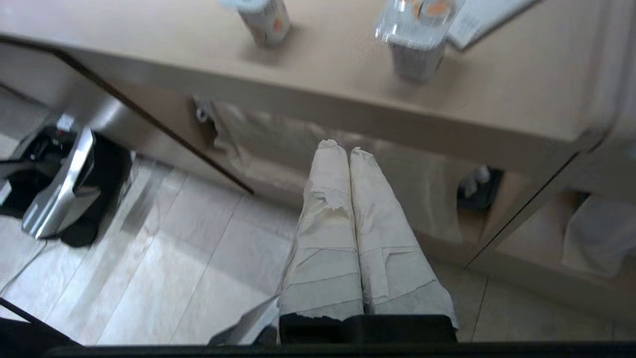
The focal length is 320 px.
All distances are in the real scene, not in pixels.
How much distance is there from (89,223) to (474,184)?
5.609ft

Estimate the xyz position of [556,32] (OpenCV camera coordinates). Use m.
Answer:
(0.214, -0.134, 0.291)

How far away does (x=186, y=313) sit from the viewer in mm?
1344

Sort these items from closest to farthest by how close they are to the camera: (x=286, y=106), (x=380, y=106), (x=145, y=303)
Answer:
(x=380, y=106) < (x=286, y=106) < (x=145, y=303)

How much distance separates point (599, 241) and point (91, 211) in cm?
189.4

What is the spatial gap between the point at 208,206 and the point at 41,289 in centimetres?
111.8

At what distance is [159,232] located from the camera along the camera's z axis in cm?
149.6

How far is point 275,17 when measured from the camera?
361 millimetres

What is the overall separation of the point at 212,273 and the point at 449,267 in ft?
3.032

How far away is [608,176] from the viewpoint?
290 millimetres

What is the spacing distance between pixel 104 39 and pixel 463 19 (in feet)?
1.768

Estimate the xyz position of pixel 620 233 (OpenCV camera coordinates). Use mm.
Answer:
(522, 92, 559)

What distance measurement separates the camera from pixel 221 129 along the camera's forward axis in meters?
0.915

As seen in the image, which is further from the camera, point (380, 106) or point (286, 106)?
point (286, 106)

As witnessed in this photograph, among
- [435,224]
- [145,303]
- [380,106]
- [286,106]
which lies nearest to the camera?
[380,106]

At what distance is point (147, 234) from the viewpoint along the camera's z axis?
151.7 centimetres

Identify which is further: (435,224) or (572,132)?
(435,224)

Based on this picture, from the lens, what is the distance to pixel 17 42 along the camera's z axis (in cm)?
64.0

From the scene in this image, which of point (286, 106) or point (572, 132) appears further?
point (286, 106)

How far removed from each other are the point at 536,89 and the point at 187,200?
4.749 ft

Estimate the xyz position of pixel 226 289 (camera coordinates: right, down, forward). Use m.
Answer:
(-0.377, 0.440, 1.308)

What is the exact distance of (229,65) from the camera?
0.406 m

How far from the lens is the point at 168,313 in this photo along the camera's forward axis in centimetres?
137.6
